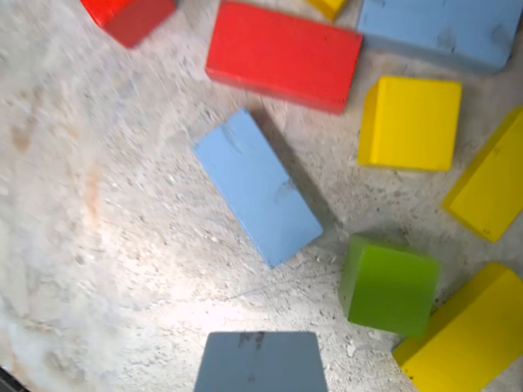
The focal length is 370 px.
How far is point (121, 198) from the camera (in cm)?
17.4
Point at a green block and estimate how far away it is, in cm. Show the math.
Position in the image: (390, 280)
Endpoints: (378, 328), (397, 245)
Size in pixels = sqrt((397 - 378)^2 + (328 - 245)^2) = 85 px
Physical size ≈ 3.1 cm
Depth = focal length * physical size / size in pixels = 370 * 3.1 / 85 = 13.5 cm
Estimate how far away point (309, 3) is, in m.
0.161
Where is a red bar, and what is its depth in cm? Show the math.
Position in the image: (284, 56)
Endpoints: (212, 38), (353, 75)
Size in pixels = sqrt((353 - 212)^2 + (75 - 38)^2) = 146 px
Physical size ≈ 5.9 cm
Depth = focal length * physical size / size in pixels = 370 * 5.9 / 146 = 15.0 cm
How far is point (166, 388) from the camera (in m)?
0.182
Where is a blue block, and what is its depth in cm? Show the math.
Position in the image: (237, 157)
Endpoints: (218, 127), (297, 251)
Size in pixels = sqrt((297 - 218)^2 + (251 - 127)^2) = 147 px
Physical size ≈ 5.9 cm
Depth = focal length * physical size / size in pixels = 370 * 5.9 / 147 = 14.9 cm
